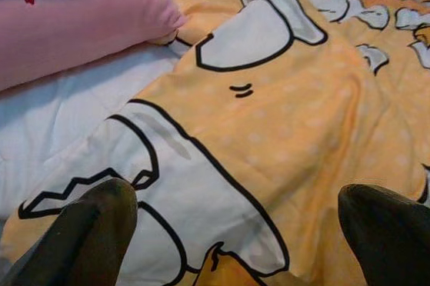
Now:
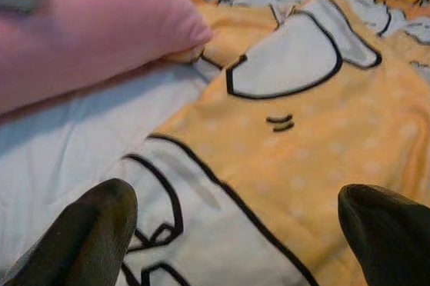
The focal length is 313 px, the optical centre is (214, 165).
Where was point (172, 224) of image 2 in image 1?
[150, 171]
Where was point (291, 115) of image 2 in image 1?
[250, 84]
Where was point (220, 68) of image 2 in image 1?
[191, 46]
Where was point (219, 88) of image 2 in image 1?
[190, 61]
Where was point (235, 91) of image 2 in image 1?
[203, 63]
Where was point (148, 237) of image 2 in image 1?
[130, 183]
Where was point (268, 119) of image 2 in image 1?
[231, 87]
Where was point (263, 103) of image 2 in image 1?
[227, 73]
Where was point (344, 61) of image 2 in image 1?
[295, 38]
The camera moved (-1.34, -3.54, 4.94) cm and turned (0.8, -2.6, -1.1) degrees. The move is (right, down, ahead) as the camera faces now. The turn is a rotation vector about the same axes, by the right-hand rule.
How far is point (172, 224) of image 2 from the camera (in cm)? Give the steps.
Same point in image 1: (150, 171)
Lens distortion: small
Without the rotation = (150, 171) rotated by (-0.8, 2.6, 1.1) degrees = (165, 174)
Parallax in y = 174 - 224 = -50 px
Pixels from centre = 174 - 165 = 9 px
Depth = (focal length × move down - pixels from centre × move ahead) / parallax = (313 × (-3.54) - 9 × 4.94) / (-50) = (-1108.02 - 44.46) / (-50) = -1152.48 / (-50) = 23.0 cm
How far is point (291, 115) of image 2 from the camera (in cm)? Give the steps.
Same point in image 1: (250, 84)
Lens distortion: small
Without the rotation = (250, 84) rotated by (-0.8, 2.6, 1.1) degrees = (266, 89)
Parallax in y = 89 - 115 = -26 px
Pixels from centre = 89 - 165 = -76 px
Depth = (focal length × move down - pixels from centre × move ahead) / parallax = (313 × (-3.54) - (-76) × 4.94) / (-26) = (-1108.02 - (-375.44)) / (-26) = -732.58 / (-26) = 28.2 cm
